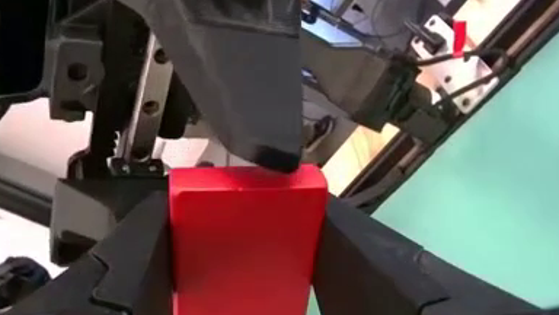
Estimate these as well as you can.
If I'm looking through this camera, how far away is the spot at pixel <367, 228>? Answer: About 89 mm
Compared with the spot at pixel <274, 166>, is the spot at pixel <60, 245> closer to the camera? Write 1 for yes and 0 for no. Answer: 0
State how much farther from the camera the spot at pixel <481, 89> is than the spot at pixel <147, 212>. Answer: About 485 mm
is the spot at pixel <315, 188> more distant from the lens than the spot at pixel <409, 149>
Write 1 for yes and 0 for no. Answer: 0
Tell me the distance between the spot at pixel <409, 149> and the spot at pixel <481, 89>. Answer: About 112 mm
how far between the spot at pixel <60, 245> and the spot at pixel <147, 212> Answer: About 121 mm
